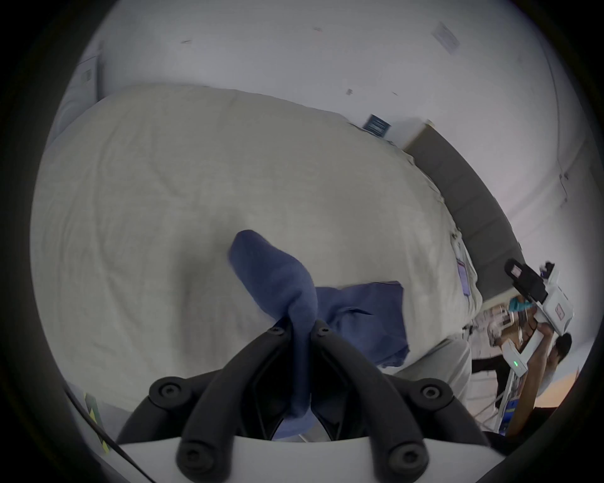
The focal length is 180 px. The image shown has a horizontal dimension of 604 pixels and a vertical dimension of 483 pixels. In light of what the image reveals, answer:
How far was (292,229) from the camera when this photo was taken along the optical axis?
337 mm

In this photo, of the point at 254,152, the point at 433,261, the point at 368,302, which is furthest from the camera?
the point at 433,261

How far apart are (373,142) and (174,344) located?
1.106m

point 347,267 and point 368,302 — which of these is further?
point 347,267

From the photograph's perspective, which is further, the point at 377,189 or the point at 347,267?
the point at 377,189

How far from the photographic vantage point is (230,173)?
340 mm

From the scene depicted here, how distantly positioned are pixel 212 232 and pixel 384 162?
768mm

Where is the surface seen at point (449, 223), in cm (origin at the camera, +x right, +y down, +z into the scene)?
(72.8, -9.1, 69.0)

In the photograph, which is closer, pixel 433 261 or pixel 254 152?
pixel 254 152

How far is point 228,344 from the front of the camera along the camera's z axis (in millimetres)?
204

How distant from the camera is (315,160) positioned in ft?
1.583

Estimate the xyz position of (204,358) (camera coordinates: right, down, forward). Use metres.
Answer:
(-0.130, 0.155, 0.181)

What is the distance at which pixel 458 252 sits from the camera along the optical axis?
604 millimetres

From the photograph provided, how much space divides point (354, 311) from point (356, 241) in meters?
0.162

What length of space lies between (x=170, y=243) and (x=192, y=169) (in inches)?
6.87

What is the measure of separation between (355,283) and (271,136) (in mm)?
462

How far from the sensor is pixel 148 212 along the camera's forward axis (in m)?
0.232

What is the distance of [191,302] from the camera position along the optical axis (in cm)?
20.9

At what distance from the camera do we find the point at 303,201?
38.3 centimetres

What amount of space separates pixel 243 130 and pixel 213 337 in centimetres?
51.8

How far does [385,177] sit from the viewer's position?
621 millimetres

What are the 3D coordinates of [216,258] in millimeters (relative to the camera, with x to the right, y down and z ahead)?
(-132, 26, 254)

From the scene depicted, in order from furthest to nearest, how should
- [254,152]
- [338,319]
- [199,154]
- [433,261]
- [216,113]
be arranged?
[433,261] > [216,113] > [254,152] > [199,154] > [338,319]
